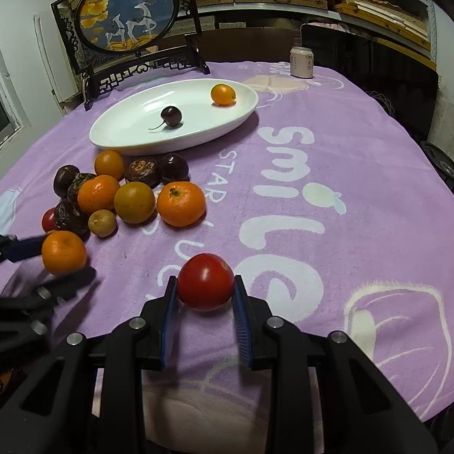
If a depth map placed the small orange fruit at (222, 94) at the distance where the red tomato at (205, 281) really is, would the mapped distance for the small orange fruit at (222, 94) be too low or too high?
too low
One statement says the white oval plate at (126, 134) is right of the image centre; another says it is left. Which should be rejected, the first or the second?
the first
